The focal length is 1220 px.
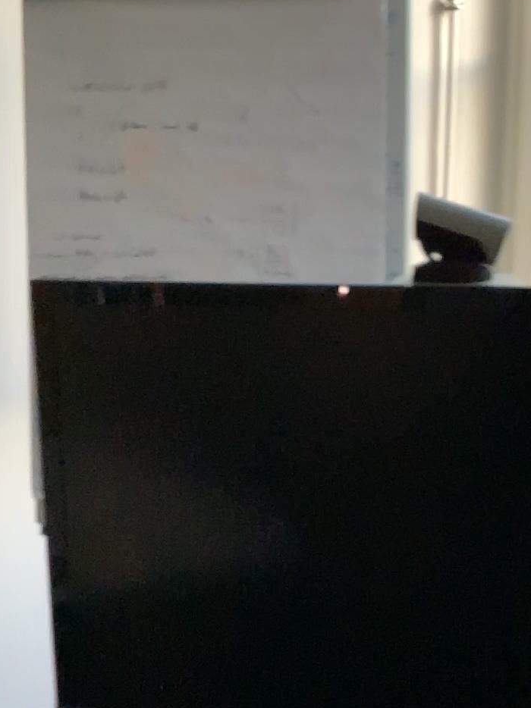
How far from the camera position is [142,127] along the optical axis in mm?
2350

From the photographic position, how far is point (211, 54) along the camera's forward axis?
2.35 m

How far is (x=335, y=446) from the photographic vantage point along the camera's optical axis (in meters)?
1.83

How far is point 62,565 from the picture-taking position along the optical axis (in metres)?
1.98

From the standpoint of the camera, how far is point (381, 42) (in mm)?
2322

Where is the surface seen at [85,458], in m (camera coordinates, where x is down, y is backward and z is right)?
(0.17, -1.93, -0.29)

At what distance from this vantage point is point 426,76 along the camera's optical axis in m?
3.15

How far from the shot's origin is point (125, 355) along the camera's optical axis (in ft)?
6.20

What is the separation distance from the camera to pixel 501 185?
3.28 meters

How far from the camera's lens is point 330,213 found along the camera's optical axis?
7.64ft
